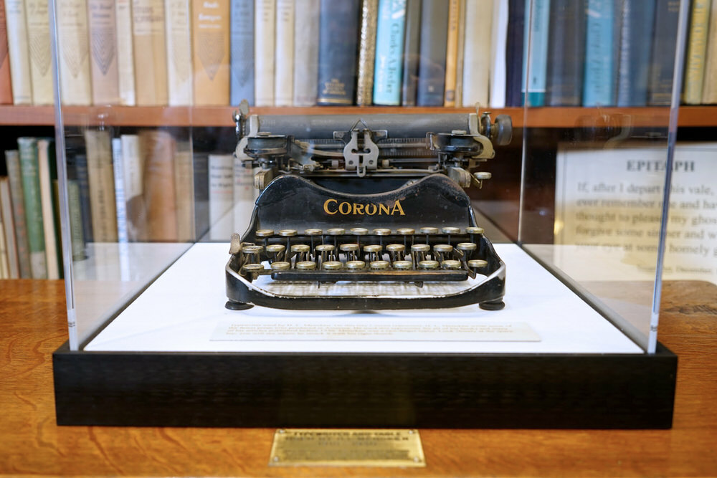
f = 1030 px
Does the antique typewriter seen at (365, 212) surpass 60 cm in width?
No
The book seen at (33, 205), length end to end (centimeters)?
19.4 cm
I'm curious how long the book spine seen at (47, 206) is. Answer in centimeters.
18.9 cm
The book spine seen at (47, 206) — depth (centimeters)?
140.0 cm
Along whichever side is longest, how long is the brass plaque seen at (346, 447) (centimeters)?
12.4 cm
